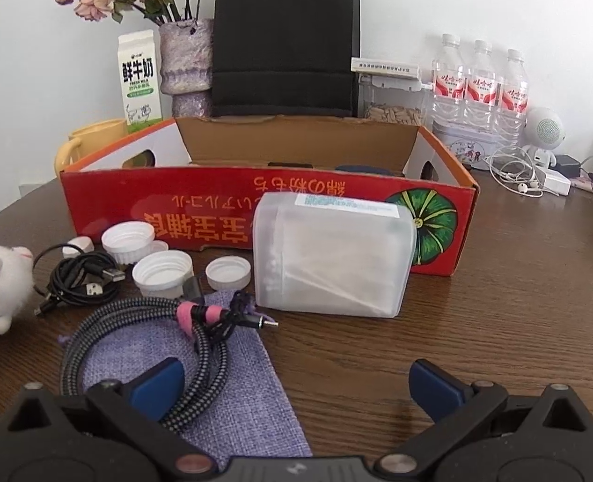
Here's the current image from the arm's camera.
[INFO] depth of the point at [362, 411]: 14.6 centimetres.
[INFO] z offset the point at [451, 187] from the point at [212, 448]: 8.5 centimetres.
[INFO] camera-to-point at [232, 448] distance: 12.2 centimetres.
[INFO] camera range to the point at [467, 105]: 54.0 centimetres.
